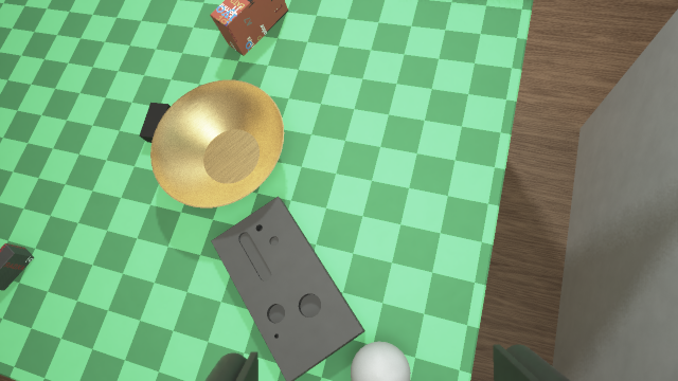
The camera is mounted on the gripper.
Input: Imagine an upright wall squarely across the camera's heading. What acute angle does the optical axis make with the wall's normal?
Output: 69°.
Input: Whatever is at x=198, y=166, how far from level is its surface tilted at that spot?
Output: 38°.
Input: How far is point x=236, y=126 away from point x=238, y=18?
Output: 5 inches.
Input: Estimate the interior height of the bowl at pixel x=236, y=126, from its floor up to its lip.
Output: 2 inches.
